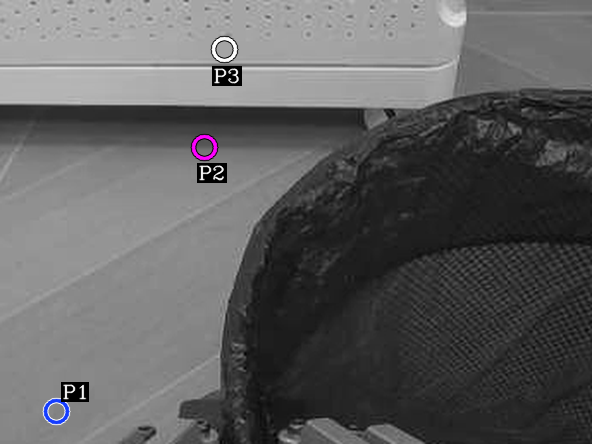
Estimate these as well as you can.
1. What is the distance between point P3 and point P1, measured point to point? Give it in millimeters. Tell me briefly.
Close to 350 mm.
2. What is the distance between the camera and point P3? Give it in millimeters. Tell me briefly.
It's roughly 626 mm from the lens.
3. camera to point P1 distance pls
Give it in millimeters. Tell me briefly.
Somewhere near 479 mm.
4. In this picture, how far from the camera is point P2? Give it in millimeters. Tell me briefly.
Its depth is about 707 mm.
